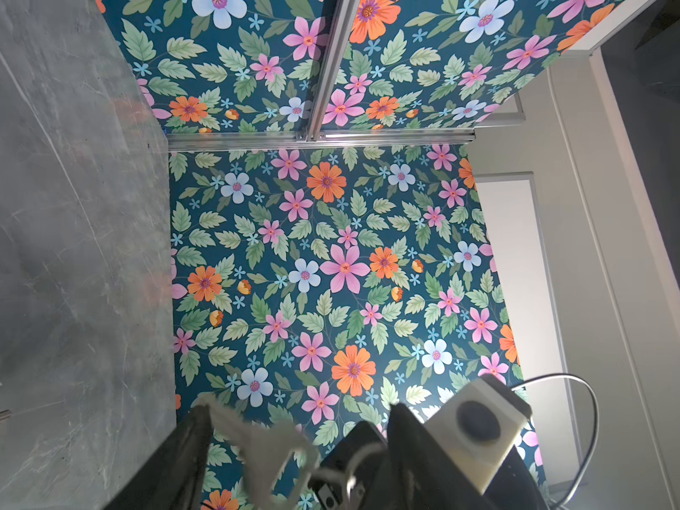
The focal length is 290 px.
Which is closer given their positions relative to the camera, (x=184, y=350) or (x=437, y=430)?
(x=437, y=430)

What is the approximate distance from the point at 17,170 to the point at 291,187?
63.1 cm

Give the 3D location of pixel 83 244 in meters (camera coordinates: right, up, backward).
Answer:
(-0.301, 0.012, -0.297)

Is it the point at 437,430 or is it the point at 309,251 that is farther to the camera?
the point at 309,251

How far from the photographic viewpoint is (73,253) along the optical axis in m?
0.280

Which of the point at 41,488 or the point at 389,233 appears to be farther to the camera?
the point at 389,233

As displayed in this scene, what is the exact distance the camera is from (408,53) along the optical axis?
0.645 metres

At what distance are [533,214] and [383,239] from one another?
25.60 inches

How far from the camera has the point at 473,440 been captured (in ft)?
0.561

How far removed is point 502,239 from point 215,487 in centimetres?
119.9

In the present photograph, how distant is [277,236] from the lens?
78.0 cm

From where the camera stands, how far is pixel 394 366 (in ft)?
2.629

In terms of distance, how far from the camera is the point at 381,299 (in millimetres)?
828

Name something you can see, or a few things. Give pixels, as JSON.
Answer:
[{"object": "blurred hanging key", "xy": [259, 437]}]

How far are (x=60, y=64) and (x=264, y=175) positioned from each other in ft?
1.732

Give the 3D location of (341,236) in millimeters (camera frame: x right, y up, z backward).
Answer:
(-4, 48, -831)

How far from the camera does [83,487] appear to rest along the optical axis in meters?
0.263

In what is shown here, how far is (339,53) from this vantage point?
1.870 feet
